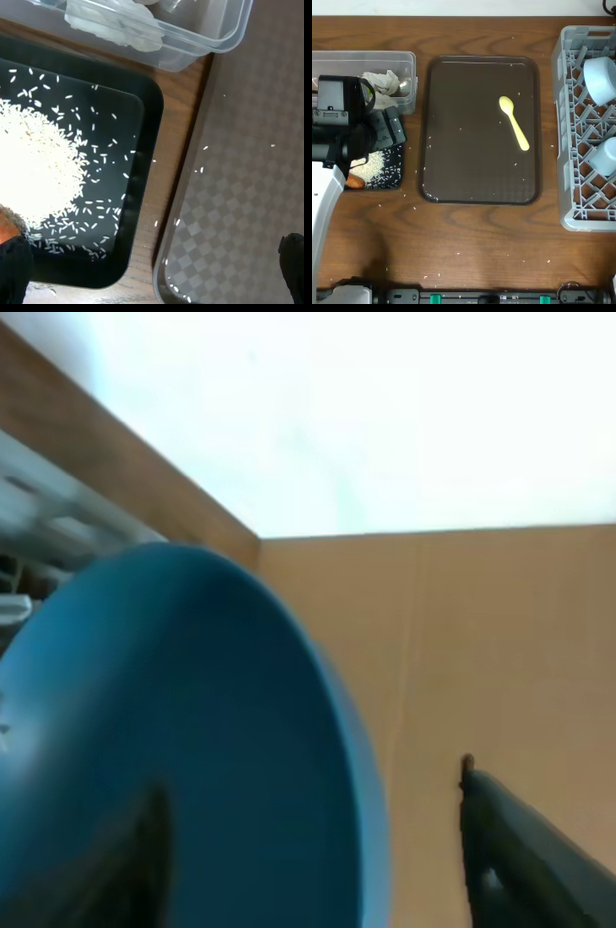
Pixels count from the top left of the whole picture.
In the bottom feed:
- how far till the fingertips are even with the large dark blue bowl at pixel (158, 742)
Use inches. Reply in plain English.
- In the pointing direction, the distance still to close between the jaws and the large dark blue bowl at pixel (158, 742) is 4.5 inches.
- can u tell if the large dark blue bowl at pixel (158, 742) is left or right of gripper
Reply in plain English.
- Compared with the jaws, the large dark blue bowl at pixel (158, 742) is off to the left.
